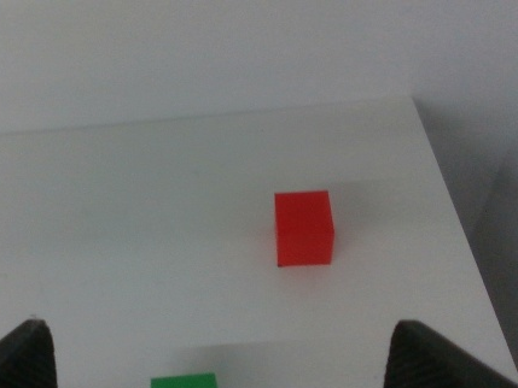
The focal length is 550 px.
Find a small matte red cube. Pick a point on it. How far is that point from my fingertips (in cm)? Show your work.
Where the fingertips would meet: pixel (220, 360), depth: about 11.9 cm
Small matte red cube: pixel (303, 210), depth: about 49.4 cm
Forward = object depth - fingertip depth = 49.4 - 11.9 = 37.5 cm
Right of the fingertips: about 9.6 cm
Down from the fingertips: about -3.6 cm
Straight-line distance = sqrt(forward^2 + right^2 + down^2) = sqrt(37.5^2 + 9.6^2 + (-3.6)^2) = 38.9 cm
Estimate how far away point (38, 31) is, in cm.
56.8
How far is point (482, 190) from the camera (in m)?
0.78
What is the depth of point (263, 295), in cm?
50.1
